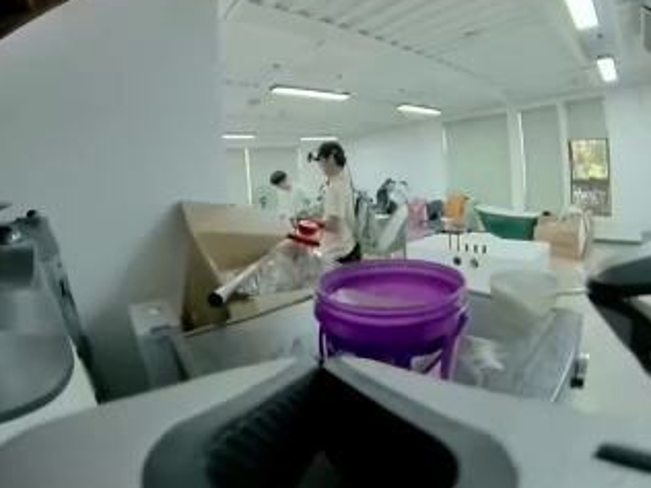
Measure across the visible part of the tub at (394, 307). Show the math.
Actual size ≈ 14.6 cm
Opposite edges: (314, 301), (464, 324)
Apparent size = √((464 − 314)² + (324 − 301)²) = 152 px
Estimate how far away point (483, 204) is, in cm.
536.8
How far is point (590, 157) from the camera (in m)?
4.116
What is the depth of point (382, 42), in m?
3.068
